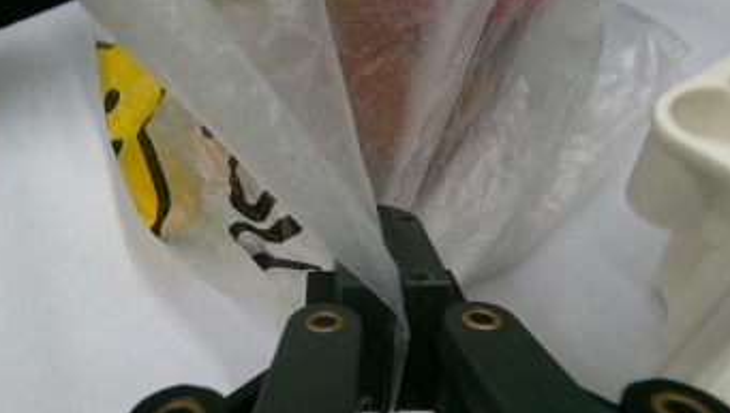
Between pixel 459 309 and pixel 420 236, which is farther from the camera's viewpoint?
pixel 420 236

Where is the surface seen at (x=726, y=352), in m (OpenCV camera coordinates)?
(0.071, 0.029, 0.095)

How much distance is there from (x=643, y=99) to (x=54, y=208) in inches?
10.98

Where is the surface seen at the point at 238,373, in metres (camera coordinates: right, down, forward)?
(-0.044, 0.058, 0.157)

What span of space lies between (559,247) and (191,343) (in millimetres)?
138

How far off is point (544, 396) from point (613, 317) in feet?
0.38

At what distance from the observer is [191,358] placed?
163 mm

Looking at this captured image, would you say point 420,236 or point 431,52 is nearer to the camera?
point 420,236

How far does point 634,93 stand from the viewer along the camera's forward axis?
20.5cm

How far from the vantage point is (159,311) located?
0.580 feet

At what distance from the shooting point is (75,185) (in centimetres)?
23.4

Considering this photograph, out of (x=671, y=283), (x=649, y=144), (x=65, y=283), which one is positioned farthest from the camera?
(x=65, y=283)

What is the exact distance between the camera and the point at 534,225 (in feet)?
0.58

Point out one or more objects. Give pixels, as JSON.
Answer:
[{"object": "film", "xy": [309, 125]}]

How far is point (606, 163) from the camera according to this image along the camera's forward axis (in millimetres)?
189

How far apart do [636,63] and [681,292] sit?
0.405 ft

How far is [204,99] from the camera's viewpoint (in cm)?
8.3

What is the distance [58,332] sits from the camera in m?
0.18
